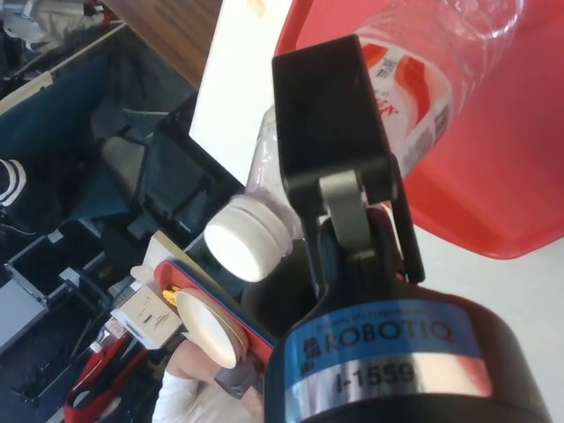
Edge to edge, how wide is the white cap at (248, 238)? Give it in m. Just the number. 0.031
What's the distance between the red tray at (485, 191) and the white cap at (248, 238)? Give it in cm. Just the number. 27.7
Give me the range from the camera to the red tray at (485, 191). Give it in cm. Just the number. 42.2
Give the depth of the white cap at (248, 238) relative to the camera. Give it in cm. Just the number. 20.6
